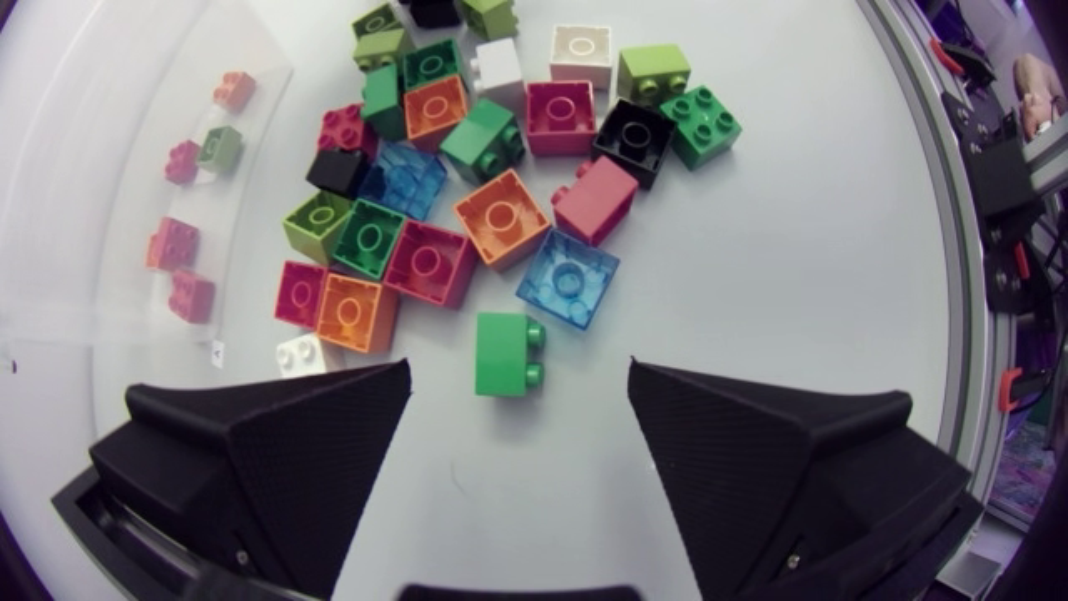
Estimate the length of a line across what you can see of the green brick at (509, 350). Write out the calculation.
True size ≈ 3.1 cm
Opposite edges: (508, 397), (511, 313)
Size in pixels = √((511 - 508)² + (397 - 313)²) = 84 px
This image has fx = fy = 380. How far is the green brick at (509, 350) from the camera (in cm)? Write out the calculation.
Depth = focal length × true size / size in pixels = 380 × 3.1 / 84 = 14.0 cm
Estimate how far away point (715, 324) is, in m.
0.156
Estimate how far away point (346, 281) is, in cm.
16.3
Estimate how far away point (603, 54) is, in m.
0.169
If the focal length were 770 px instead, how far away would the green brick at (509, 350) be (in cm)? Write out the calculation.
Depth = focal length × true size / size in pixels = 770 × 3.1 / 84 = 28.4 cm
